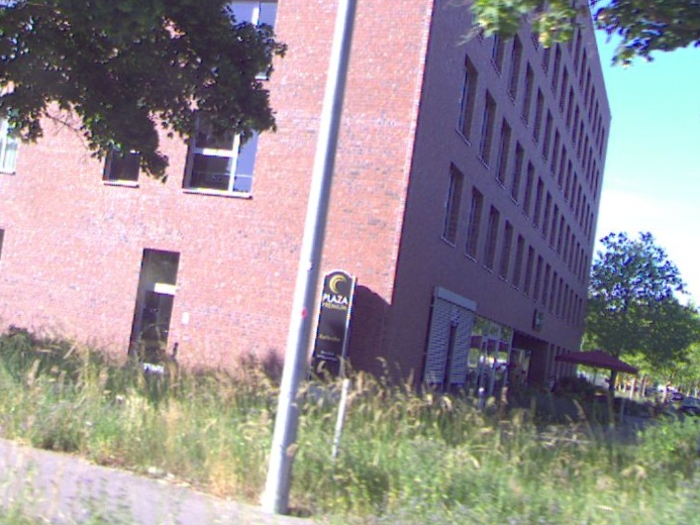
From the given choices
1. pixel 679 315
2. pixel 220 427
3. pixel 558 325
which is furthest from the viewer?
pixel 679 315

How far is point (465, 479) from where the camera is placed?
7.90m

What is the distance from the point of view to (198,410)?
9398mm

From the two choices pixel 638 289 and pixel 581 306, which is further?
pixel 638 289

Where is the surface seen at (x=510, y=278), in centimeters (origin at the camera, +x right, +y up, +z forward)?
(642, -62, 4155)

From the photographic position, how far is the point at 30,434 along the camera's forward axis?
337 inches

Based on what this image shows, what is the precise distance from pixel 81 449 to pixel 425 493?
10.3 feet

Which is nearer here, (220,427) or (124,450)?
(220,427)

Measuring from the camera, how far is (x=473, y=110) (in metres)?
30.9

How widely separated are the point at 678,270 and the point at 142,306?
64.0 meters

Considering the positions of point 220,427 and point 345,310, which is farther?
point 345,310

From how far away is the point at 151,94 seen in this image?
642 inches

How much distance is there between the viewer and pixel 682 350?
8120 cm

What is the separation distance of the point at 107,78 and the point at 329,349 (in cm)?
943

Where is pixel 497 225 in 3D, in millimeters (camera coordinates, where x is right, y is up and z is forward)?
(5312, 1267, 37447)

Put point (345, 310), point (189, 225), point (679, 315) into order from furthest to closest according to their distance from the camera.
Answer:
point (679, 315), point (189, 225), point (345, 310)

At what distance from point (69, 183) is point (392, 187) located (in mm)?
9344

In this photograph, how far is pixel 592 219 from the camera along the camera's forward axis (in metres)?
75.1

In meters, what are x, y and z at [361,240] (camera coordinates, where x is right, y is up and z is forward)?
(0.24, 0.50, 24.80)

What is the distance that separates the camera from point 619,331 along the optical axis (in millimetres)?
81794

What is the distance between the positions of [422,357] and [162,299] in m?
7.57

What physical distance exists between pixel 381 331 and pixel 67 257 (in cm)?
925

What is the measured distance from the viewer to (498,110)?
3471 centimetres
